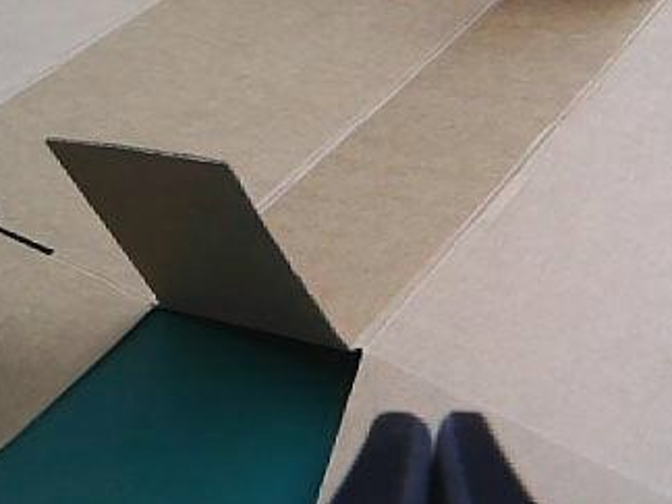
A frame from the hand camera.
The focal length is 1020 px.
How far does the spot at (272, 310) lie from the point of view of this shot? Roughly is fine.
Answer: 0.37 metres
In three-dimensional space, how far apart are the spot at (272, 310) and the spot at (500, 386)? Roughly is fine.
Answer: 0.08 metres
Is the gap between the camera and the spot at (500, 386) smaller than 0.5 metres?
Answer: yes
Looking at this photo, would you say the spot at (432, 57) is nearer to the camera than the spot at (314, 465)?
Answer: no
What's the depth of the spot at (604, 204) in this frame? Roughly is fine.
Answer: 0.42 metres
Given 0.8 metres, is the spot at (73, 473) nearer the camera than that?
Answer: yes
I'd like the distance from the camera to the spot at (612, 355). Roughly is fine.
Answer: 0.36 metres
